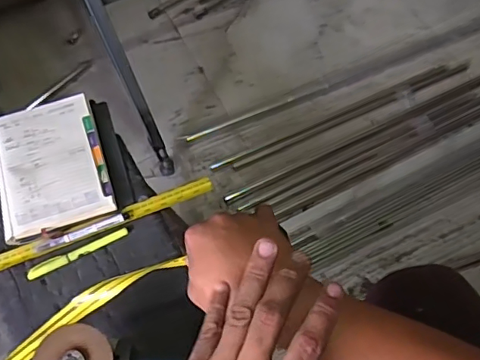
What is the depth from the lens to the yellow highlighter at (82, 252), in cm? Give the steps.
Opposite edges: (26, 277), (128, 227)
Actual size across the line of sight ≈ 15.8 cm
Size in pixels = √((128 − 26)² + (277 − 227)²) = 114 px
Focal length ≈ 500 px
Distance = focal length × actual size / size in pixels = 500 × 15.8 / 114 = 69.3 cm
